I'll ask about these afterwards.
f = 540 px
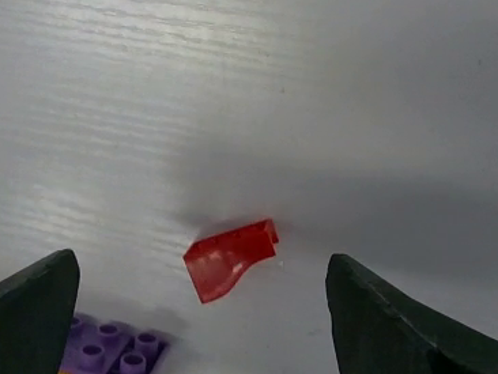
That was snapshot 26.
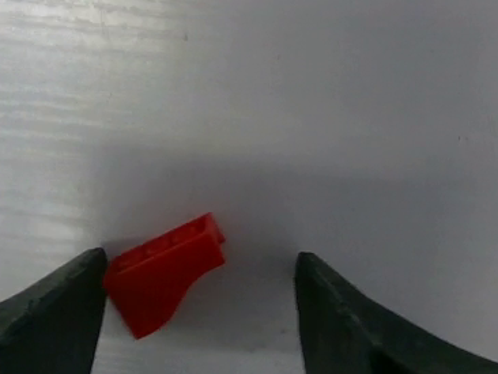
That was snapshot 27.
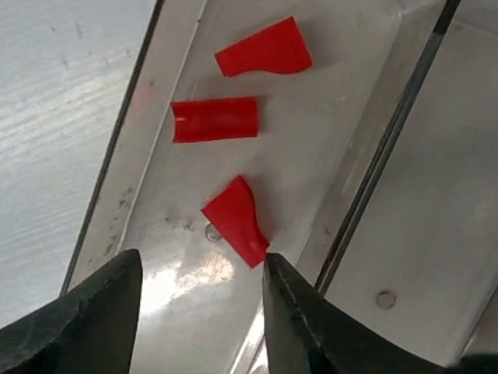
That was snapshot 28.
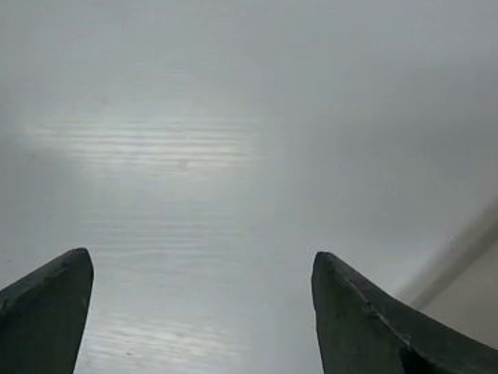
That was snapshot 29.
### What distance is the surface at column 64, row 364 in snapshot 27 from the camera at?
It's about 10.7 cm away.

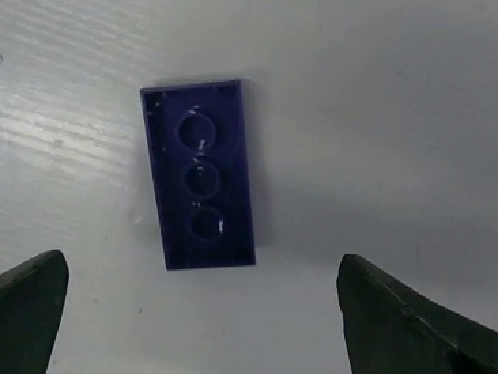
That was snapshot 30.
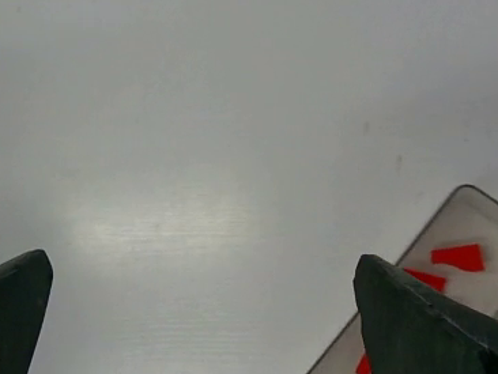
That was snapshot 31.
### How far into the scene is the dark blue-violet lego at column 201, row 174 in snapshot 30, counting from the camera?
I'd say 18.1 cm.

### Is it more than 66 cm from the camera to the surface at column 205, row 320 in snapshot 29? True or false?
False.

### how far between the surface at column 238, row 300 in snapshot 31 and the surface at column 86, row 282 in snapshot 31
Roughly 13.6 cm in a straight line.

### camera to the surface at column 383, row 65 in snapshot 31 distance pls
Around 43.2 cm.

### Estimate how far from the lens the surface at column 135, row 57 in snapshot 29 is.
35.5 cm.

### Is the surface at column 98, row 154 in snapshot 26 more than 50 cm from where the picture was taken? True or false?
False.

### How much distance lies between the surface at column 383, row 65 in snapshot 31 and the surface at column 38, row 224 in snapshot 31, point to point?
It comes to 32.7 cm.

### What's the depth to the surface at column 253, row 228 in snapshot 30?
Close to 19.5 cm.

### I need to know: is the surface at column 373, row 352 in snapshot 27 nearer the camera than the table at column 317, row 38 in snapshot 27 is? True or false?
True.

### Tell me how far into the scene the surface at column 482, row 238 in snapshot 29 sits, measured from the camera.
I'd say 31.4 cm.

